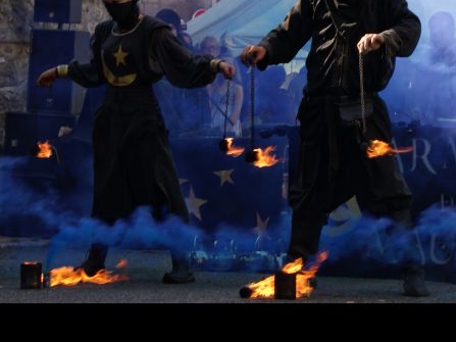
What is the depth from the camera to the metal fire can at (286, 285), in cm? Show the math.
Edges: (282, 270), (282, 299)
Actual span across the line of sight ≈ 17.2 cm
Span in pixels = 299 - 270 = 29 px
Focal length ≈ 1450 px
Distance = focal length · actual span / span in pixels = 1450 · 17.2 / 29 = 860.0 cm
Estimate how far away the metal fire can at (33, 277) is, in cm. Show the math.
Edges: (31, 261), (31, 289)
Actual span across the line of sight ≈ 17.6 cm
Span in pixels = 289 - 261 = 28 px
Distance = focal length · actual span / span in pixels = 1450 · 17.6 / 28 = 911.4 cm
